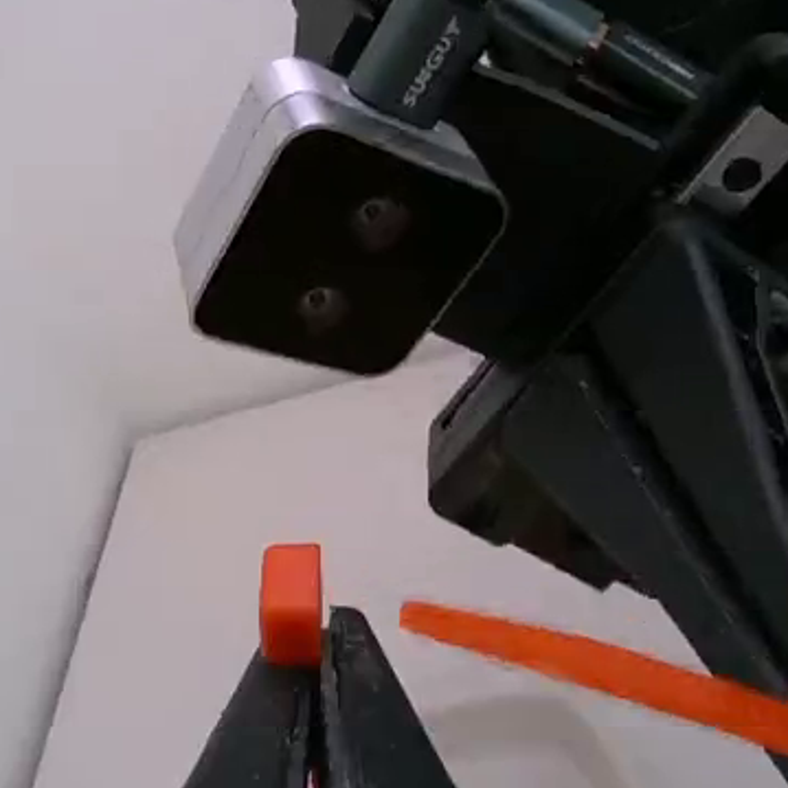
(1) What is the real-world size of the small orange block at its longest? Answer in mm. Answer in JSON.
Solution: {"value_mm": 11}
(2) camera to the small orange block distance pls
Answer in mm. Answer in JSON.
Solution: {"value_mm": 79}
